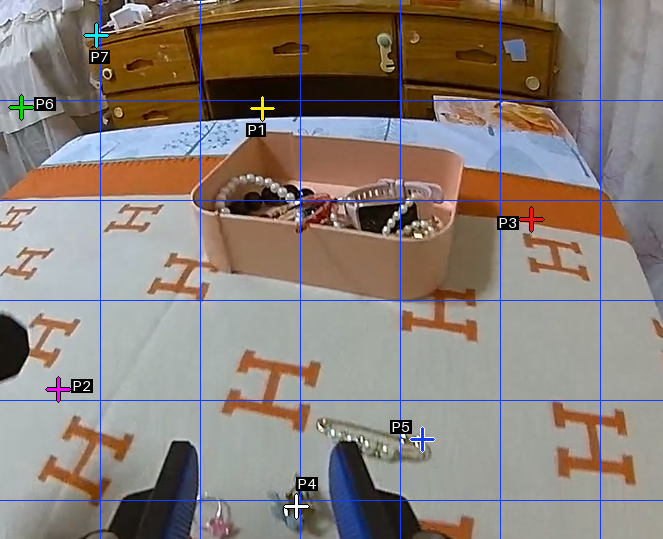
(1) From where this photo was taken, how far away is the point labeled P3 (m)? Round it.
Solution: 0.35 meters
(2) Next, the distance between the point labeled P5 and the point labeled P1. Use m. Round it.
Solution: 1.14 meters
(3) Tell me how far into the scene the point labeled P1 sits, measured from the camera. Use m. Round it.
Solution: 1.20 meters
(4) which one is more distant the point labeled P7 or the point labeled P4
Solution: the point labeled P7
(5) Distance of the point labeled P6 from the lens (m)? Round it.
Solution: 1.13 meters
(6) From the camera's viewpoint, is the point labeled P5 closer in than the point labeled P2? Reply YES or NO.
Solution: YES
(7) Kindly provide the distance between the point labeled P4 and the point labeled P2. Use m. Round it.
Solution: 0.17 meters
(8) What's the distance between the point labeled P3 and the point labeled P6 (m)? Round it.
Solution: 1.40 meters
